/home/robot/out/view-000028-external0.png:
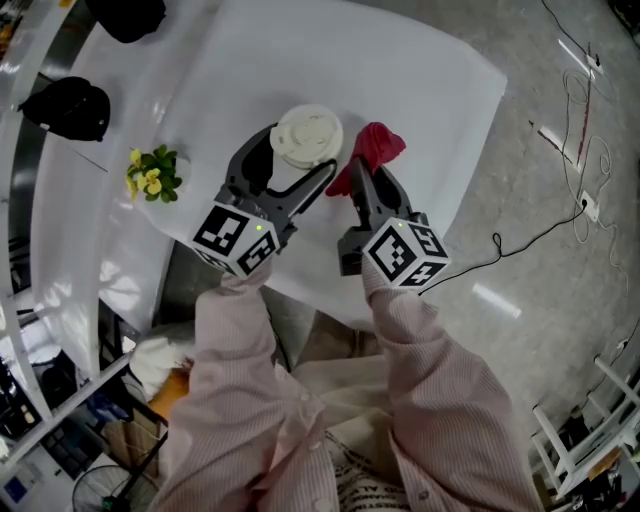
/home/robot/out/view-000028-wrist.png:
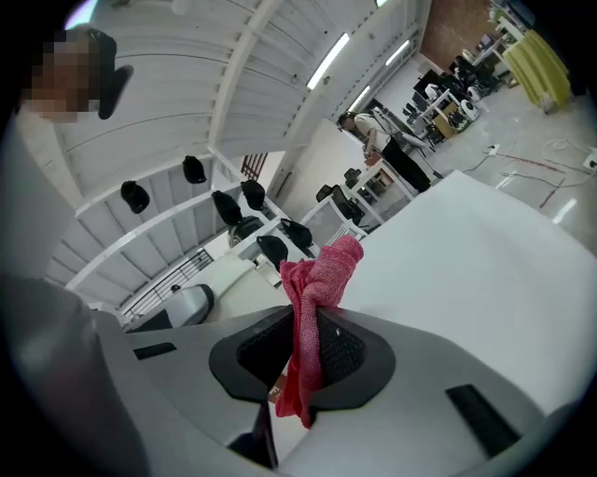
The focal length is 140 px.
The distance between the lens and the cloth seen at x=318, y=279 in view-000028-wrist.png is 0.10 metres.
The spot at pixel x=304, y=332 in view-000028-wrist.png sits 0.09 metres from the camera.
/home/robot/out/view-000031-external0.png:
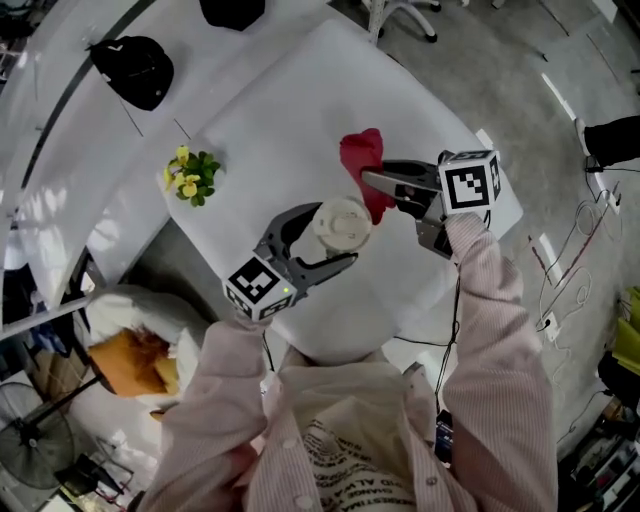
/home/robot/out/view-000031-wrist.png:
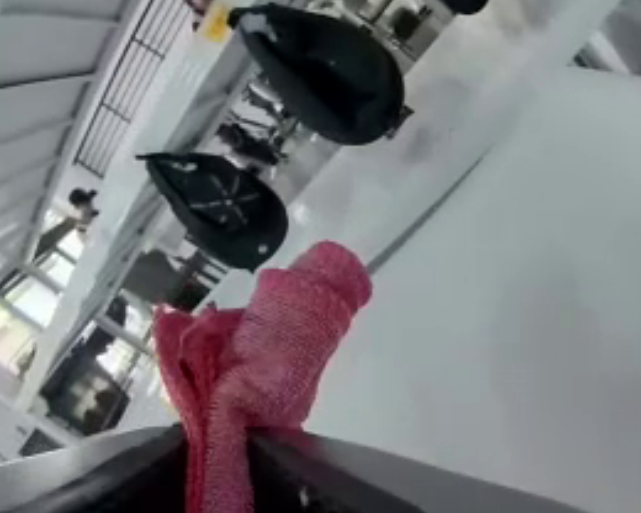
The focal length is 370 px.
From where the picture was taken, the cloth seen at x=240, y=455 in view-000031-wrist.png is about 0.10 metres away.
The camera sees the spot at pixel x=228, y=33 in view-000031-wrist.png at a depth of 0.47 metres.
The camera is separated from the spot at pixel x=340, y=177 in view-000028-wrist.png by 4.27 metres.
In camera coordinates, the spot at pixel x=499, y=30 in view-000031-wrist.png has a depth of 0.67 metres.
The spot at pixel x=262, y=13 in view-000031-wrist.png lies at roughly 0.45 metres from the camera.
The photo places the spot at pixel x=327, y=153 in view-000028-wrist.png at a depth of 4.01 metres.
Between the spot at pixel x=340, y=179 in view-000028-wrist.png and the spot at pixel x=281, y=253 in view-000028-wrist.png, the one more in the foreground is the spot at pixel x=281, y=253 in view-000028-wrist.png.
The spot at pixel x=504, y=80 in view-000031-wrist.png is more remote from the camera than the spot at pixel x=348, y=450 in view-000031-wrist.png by 0.46 metres.
